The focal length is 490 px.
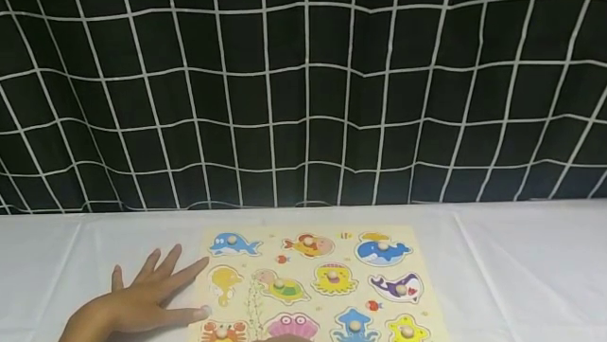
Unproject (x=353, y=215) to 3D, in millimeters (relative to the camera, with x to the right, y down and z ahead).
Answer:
(71, 72, 741)

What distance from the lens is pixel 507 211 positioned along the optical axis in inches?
29.80

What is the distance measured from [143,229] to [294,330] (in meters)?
0.278

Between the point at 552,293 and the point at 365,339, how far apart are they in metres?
0.241

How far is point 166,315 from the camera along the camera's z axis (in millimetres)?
576

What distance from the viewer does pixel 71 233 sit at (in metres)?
0.696

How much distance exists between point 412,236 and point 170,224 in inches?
13.58

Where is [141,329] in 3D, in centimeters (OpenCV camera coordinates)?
(-18.7, 20.3, 55.0)

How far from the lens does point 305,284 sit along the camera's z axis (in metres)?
0.628

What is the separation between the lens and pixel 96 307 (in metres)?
0.505

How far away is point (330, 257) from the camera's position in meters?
0.667

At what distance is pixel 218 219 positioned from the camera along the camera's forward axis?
28.89 inches

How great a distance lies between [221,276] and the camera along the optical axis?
25.11 inches

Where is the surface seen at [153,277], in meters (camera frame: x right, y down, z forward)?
(-0.196, 0.155, 0.625)

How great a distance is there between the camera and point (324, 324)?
23.06 inches
